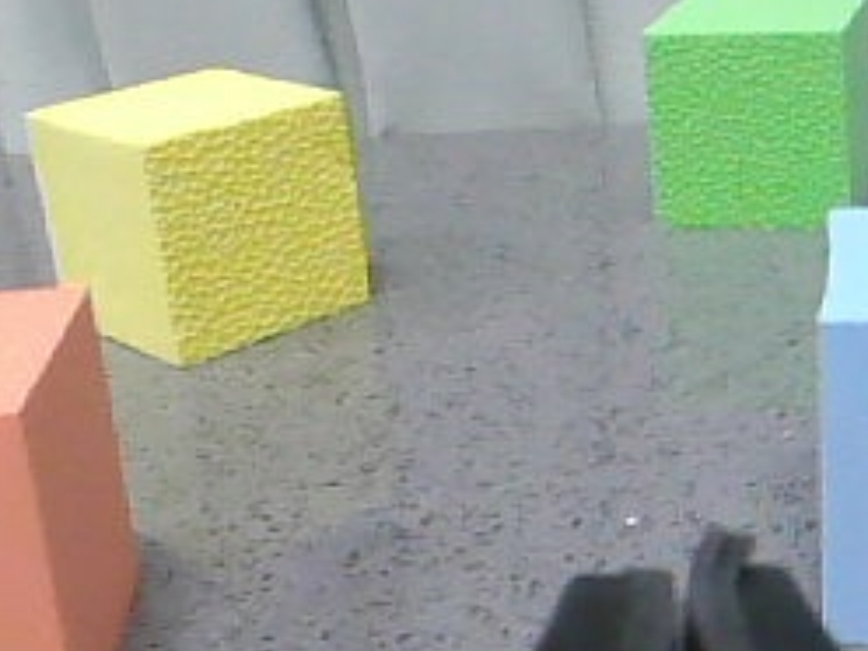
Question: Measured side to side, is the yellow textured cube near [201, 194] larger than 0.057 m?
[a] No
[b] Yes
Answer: b

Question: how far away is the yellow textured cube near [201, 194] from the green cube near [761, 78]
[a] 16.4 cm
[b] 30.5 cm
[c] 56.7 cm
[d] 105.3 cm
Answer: a

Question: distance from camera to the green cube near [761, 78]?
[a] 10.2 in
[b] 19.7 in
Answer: b

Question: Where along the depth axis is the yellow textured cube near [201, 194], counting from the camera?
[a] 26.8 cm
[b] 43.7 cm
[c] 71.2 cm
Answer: b

